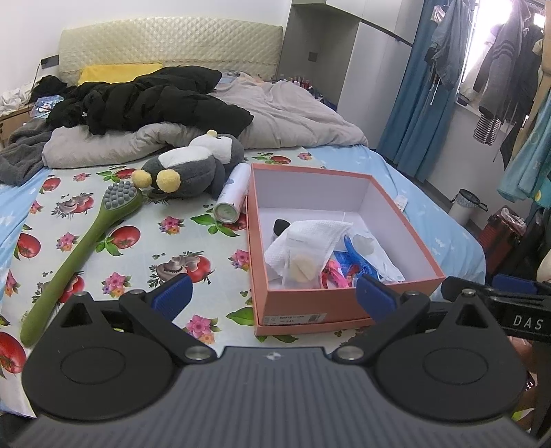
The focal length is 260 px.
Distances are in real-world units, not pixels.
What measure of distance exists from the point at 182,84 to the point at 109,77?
1012mm

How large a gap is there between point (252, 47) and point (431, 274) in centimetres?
208.8

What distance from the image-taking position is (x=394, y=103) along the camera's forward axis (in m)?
2.248

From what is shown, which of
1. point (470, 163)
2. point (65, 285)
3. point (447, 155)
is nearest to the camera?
point (65, 285)

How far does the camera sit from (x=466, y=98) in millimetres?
1246

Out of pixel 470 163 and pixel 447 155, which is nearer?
pixel 470 163

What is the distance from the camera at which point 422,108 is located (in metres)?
1.986

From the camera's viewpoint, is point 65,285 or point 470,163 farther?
point 470,163

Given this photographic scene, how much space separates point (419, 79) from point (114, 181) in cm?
257.5

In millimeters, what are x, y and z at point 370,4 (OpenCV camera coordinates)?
(757, -1675, 1420)

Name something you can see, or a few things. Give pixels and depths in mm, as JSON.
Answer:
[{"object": "grey duvet", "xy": [293, 117], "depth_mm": 1045}, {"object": "white cloth", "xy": [311, 234], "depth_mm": 475}, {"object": "orange shoe box", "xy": [406, 224], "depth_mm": 481}, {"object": "green massage brush", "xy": [79, 248], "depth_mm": 396}, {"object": "white spray can", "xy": [232, 191], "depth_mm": 583}]

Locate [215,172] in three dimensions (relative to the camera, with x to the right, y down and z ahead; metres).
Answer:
(-0.147, -0.108, 0.616)

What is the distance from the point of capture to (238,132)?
0.797 meters

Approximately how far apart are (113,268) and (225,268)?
22.1 cm

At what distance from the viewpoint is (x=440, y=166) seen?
2.129 meters

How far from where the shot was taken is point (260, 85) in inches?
50.82

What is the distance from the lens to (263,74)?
6.475ft

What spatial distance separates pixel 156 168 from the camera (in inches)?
21.90
